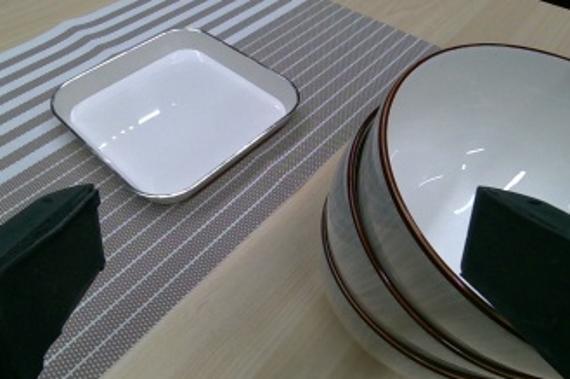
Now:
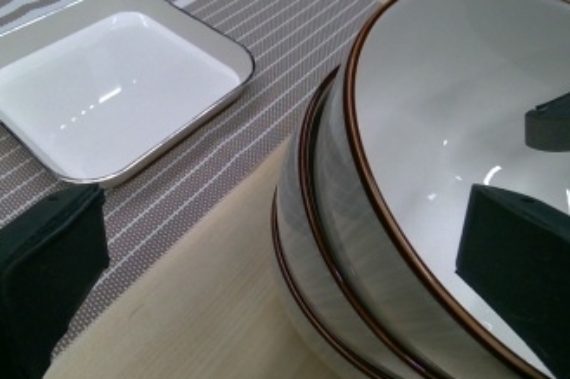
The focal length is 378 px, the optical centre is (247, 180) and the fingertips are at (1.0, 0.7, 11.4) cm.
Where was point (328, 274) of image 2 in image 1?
[370, 268]
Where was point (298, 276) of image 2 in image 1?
[345, 272]
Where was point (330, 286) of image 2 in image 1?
[371, 277]
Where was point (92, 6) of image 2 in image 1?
[155, 45]
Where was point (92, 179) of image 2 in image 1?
[164, 194]
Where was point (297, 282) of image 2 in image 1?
[343, 278]
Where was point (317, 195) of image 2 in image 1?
[361, 209]
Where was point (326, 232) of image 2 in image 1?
[368, 237]
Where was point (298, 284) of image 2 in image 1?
[345, 279]
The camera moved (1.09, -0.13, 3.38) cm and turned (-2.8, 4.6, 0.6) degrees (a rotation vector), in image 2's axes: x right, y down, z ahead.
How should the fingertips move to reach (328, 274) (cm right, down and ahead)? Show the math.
In image 1: (370, 268)
Lens distortion: small
With the camera's turn undone = (370, 268) rotated by (2.8, -4.6, -0.6) degrees = (337, 246)
Parallax in y = 246 - 274 = -28 px
Pixels from centre = 246 - 180 = 66 px
Depth = (focal length * move down - pixels from centre * move ahead) / parallax = (378 * (-0.13) - 66 * 3.38) / (-28) = (-49.14 - 223.08) / (-28) = -272.22 / (-28) = 9.7 cm
Right of the camera = (x - centre x) * depth / focal length = (328 - 247) * 9.7 / 378 = 2.1 cm
Down from the camera = (y - centre y) * depth / focal length = (274 - 180) * 9.7 / 378 = 2.4 cm
Offset = (right, down, depth) - fingertips = (2.1, 2.4, 9.7) - (1.0, 0.7, 11.4) = (1.1, 1.7, -1.7) cm
Between the fingers? maybe
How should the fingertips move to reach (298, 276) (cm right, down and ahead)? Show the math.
In image 1: (345, 272)
Lens distortion: small
With the camera's turn undone = (345, 272) rotated by (2.8, -4.6, -0.6) degrees = (313, 250)
Parallax in y = 250 - 276 = -26 px
Pixels from centre = 250 - 180 = 70 px
Depth = (focal length * move down - pixels from centre * move ahead) / parallax = (378 * (-0.13) - 70 * 3.38) / (-26) = (-49.14 - 236.6) / (-26) = -285.74 / (-26) = 11.0 cm
Right of the camera = (x - centre x) * depth / focal length = (298 - 247) * 11.0 / 378 = 1.5 cm
Down from the camera = (y - centre y) * depth / focal length = (276 - 180) * 11.0 / 378 = 2.8 cm
Offset = (right, down, depth) - fingertips = (1.5, 2.8, 11.0) - (1.0, 0.7, 11.4) = (0.5, 2.1, -0.4) cm
Between the fingers? no
